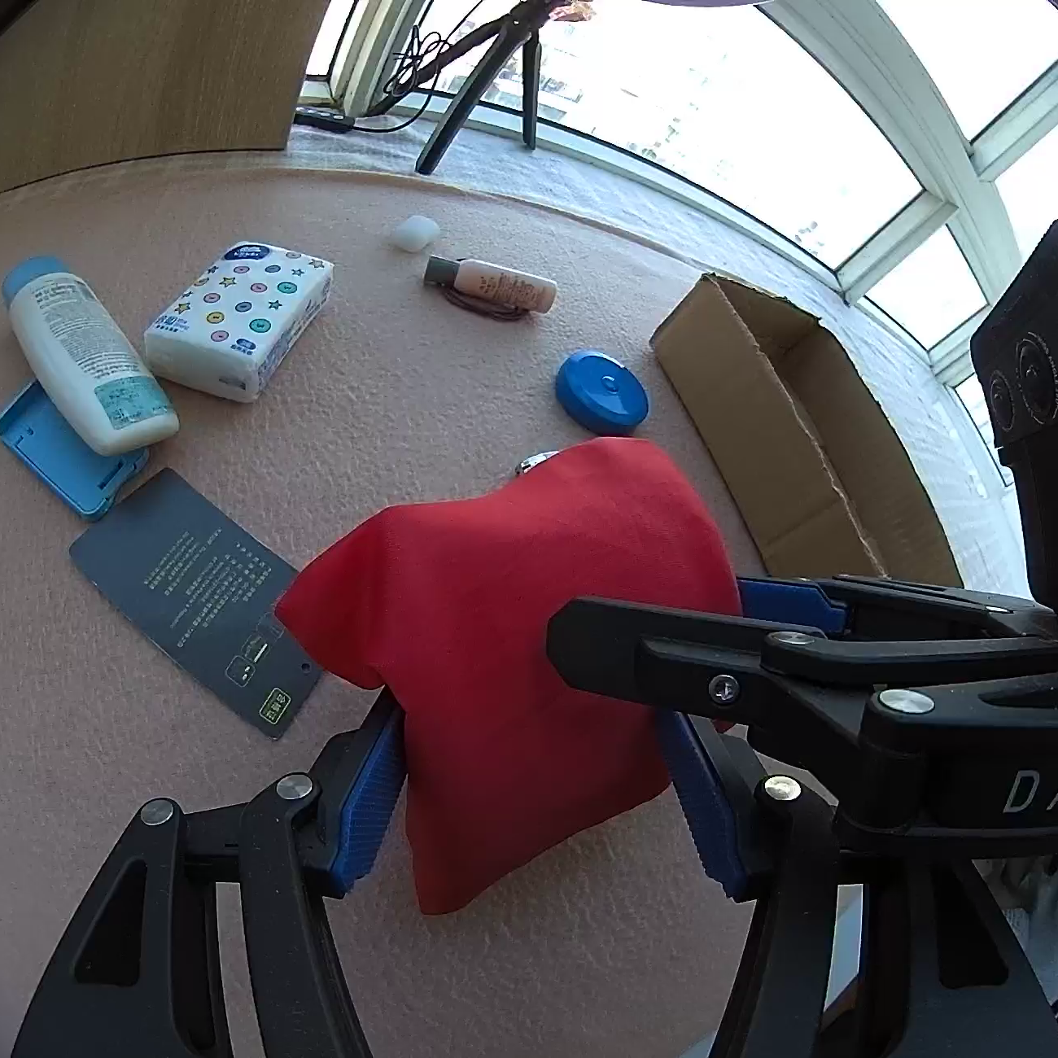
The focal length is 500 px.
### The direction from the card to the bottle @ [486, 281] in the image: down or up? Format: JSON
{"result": "up"}

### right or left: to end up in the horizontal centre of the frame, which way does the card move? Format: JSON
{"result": "right"}

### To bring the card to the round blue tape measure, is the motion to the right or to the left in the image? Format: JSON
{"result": "right"}

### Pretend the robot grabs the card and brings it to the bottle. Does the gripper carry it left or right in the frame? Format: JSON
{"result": "right"}

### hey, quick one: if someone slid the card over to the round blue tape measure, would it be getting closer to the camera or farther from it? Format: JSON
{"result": "farther"}

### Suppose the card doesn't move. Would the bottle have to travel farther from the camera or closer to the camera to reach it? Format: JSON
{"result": "closer"}

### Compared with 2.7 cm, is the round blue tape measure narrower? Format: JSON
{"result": false}

